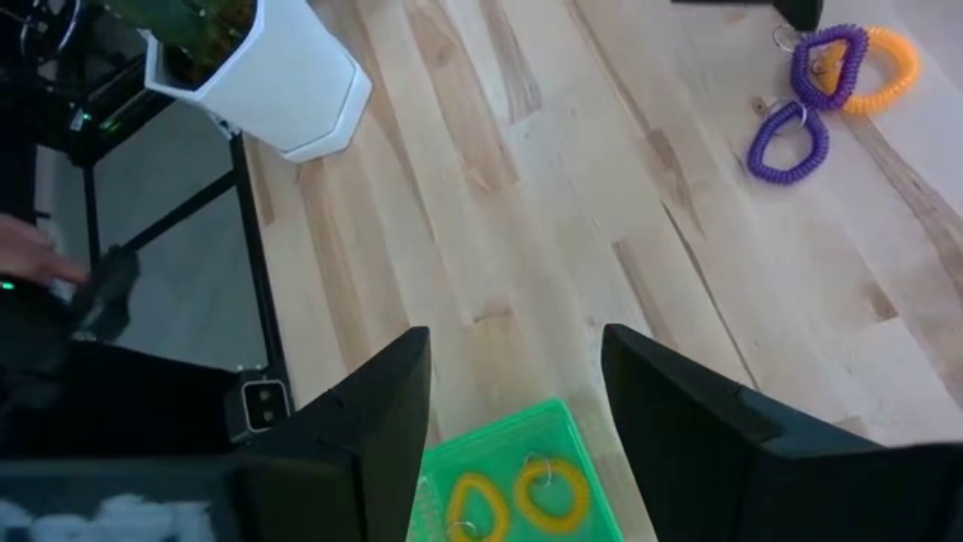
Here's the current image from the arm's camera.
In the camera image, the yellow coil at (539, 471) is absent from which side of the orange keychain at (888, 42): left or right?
right
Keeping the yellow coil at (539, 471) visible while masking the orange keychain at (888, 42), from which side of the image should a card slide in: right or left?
right
